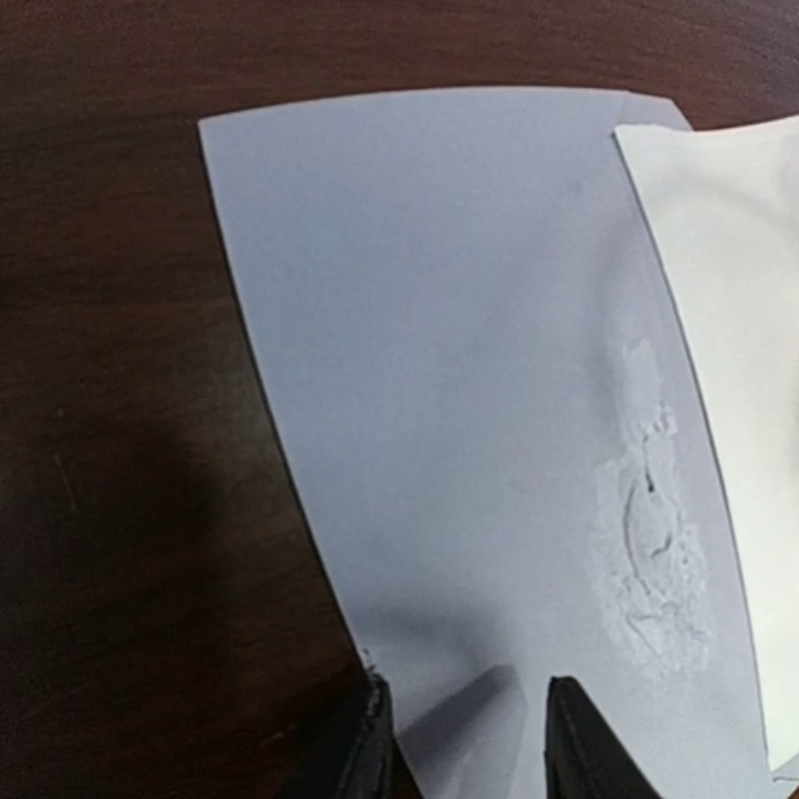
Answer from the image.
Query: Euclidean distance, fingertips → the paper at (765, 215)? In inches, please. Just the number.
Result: 6.2
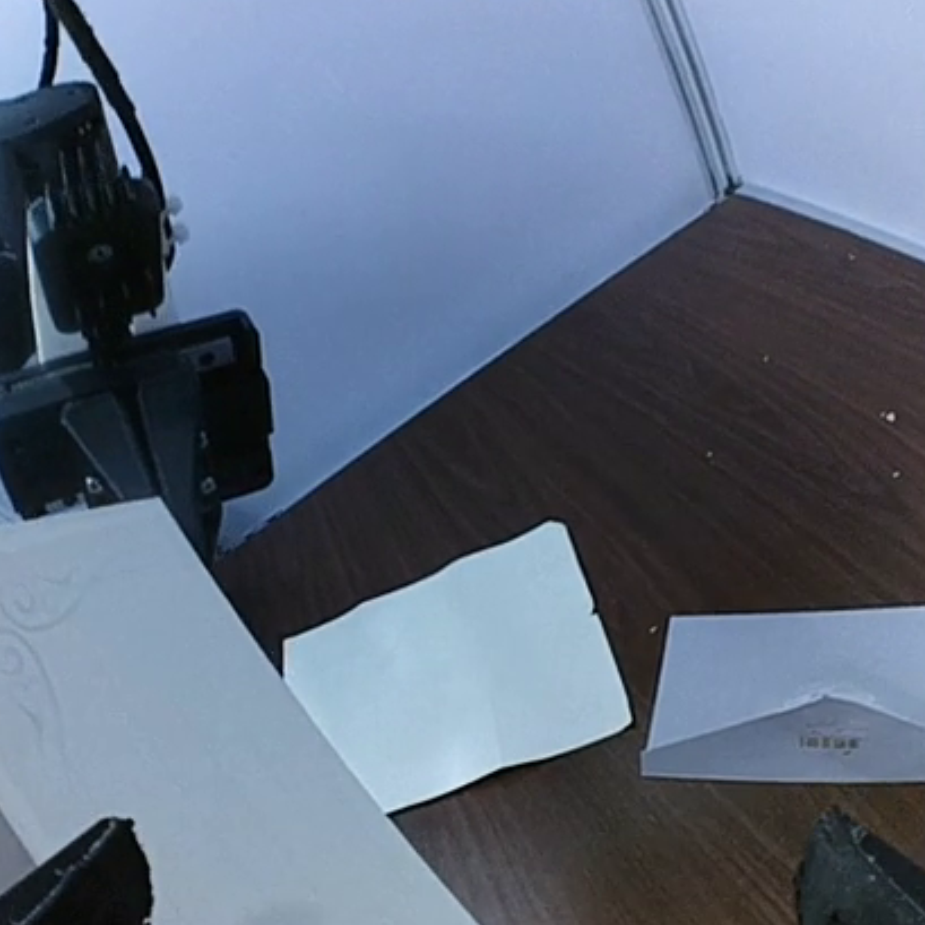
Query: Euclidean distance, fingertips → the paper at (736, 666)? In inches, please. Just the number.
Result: 15.3
